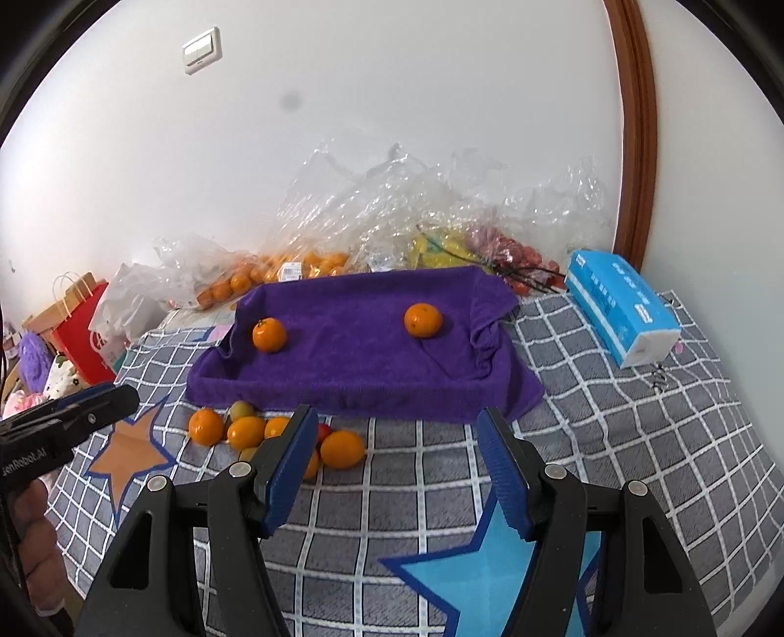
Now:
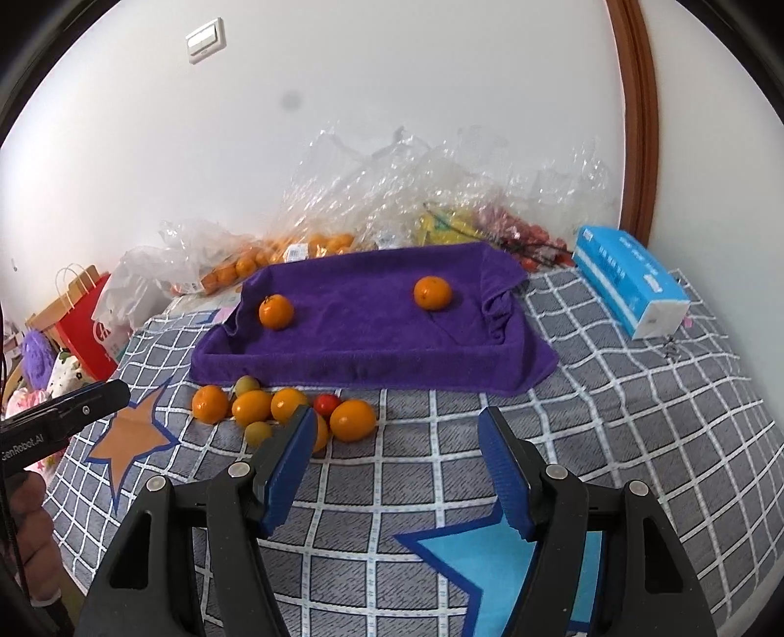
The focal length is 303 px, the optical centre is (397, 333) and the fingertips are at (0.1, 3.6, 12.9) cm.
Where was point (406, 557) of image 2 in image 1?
[390, 580]
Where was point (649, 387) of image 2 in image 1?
[633, 418]
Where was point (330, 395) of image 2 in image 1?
[321, 424]
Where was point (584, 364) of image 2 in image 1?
[569, 395]
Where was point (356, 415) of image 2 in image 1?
[346, 444]
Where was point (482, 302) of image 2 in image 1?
[471, 331]
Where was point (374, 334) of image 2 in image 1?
[365, 361]
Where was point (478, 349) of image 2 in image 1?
[465, 383]
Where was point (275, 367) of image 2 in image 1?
[268, 394]
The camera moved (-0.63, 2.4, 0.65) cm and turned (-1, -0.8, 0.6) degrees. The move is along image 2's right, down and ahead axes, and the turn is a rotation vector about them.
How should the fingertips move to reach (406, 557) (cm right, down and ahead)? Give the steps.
Match in image 1: (390, 580)
Lens distortion: too large to triangulate
Estimated depth ≈ 14.8 cm
Right of the camera ≈ 0.5 cm
Down from the camera ≈ 13.7 cm
From the fingertips = (right, down, depth) - fingertips = (0.5, 13.7, 14.8) - (0.1, 3.6, 12.9) = (0.4, 10.1, 1.9) cm
Between the fingers? no
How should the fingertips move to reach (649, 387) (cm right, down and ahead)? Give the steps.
Match in image 1: (633, 418)
Lens distortion: too large to triangulate
Estimated depth ≈ 20.0 cm
Right of the camera ≈ 22.8 cm
Down from the camera ≈ 4.9 cm
From the fingertips = (right, down, depth) - fingertips = (22.8, 4.9, 20.0) - (0.1, 3.6, 12.9) = (22.7, 1.3, 7.1) cm
Between the fingers? no
